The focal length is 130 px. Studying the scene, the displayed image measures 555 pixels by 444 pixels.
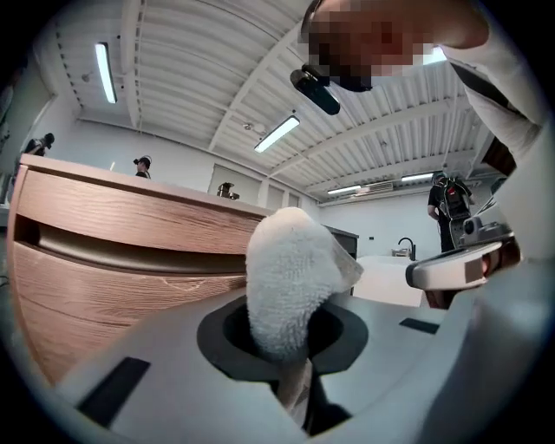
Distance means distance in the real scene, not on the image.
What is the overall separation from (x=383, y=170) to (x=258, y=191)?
3865 mm

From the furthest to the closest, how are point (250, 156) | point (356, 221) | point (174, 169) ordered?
1. point (356, 221)
2. point (250, 156)
3. point (174, 169)

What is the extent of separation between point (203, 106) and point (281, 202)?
11.847 ft

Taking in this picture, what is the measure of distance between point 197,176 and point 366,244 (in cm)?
594.8

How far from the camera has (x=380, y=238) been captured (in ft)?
13.197

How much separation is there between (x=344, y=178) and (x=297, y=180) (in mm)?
1657

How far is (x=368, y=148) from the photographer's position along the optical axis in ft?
8.278

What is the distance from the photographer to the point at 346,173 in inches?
148.51

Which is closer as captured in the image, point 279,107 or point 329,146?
point 279,107

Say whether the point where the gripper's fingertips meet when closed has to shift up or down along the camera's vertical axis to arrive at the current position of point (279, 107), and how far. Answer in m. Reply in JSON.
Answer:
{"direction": "up", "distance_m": 2.036}

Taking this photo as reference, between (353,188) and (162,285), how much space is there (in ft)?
15.851

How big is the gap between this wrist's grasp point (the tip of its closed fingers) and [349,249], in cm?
40.4

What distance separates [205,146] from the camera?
281.2 centimetres

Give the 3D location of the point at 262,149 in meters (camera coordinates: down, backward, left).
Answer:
(-1.540, -2.666, 0.318)

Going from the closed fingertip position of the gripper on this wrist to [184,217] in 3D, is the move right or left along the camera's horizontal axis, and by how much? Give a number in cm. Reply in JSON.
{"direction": "left", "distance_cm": 12.1}

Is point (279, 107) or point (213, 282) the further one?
point (279, 107)

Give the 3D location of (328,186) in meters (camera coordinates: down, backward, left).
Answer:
(-1.205, -4.434, -1.836)

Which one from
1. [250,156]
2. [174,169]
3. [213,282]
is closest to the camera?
[213,282]

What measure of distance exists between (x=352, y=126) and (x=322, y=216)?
429.8 centimetres

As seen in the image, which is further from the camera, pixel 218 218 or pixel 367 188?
pixel 367 188

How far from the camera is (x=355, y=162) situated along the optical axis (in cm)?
315.4

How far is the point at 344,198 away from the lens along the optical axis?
5.021m

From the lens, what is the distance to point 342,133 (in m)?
2.268

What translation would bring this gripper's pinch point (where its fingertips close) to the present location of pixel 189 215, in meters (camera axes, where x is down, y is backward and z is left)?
(-0.059, -0.035, 0.116)

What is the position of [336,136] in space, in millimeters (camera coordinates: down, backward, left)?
(-1765, -2366, -1272)

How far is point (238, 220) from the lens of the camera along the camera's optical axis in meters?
0.188

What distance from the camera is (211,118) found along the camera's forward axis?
2.104m
